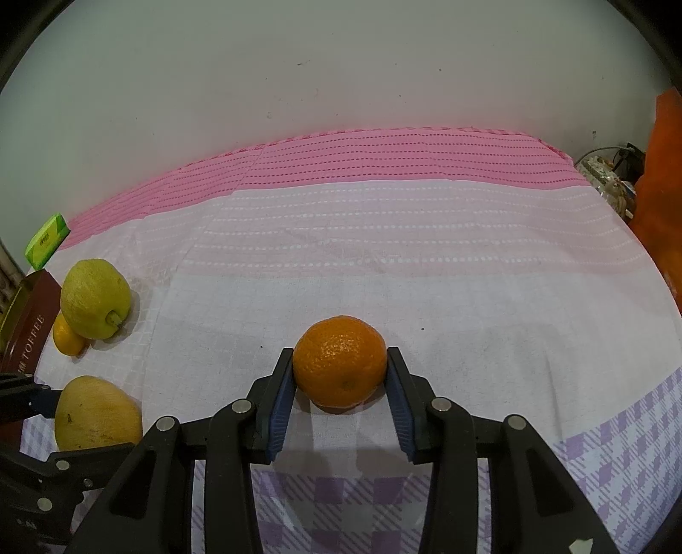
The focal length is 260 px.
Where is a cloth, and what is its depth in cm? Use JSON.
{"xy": [405, 255], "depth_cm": 18.6}
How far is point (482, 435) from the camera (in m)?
0.065
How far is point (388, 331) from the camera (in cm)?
15.1
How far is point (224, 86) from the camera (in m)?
0.277
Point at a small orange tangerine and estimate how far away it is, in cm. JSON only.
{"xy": [339, 366], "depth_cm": 10.0}
